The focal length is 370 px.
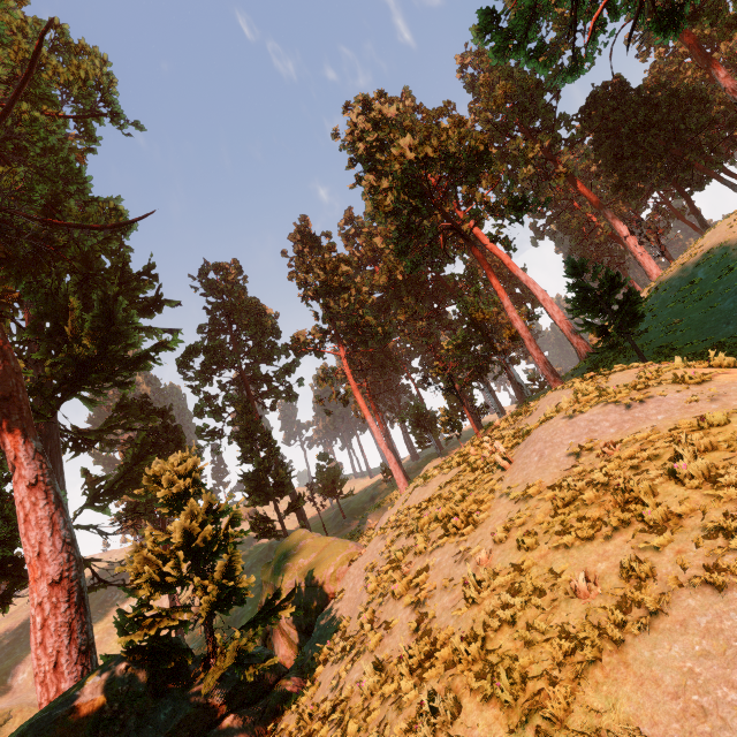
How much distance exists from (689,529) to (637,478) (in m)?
1.56

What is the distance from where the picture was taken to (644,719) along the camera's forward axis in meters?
3.64

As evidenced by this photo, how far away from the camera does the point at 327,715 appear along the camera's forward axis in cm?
708

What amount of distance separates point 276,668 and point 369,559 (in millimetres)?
4538

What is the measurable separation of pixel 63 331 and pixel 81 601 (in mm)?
22384

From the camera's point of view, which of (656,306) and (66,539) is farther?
(656,306)

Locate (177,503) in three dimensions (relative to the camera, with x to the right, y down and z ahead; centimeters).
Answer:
(-642, 456, 1241)

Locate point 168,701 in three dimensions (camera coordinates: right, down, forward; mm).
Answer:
(-5151, 8595, 9500)

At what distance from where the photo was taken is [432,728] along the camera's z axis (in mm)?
4781

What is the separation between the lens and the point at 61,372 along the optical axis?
2356cm

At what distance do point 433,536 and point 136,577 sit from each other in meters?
8.29

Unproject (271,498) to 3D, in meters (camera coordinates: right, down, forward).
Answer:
(-8.18, 10.89, 30.97)

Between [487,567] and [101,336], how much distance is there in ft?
88.4

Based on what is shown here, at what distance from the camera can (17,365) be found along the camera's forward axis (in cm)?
1495

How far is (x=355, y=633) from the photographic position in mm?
9594

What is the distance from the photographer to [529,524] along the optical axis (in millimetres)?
7305

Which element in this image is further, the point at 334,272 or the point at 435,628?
the point at 334,272

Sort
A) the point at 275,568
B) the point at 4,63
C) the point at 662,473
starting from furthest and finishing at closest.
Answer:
the point at 4,63 > the point at 275,568 > the point at 662,473

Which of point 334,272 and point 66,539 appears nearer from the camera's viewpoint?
point 66,539

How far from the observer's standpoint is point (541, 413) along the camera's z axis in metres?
14.2

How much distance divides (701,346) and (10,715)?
230 ft

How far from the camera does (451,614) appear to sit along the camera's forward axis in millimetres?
6602

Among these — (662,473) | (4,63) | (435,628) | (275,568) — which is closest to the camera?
(662,473)
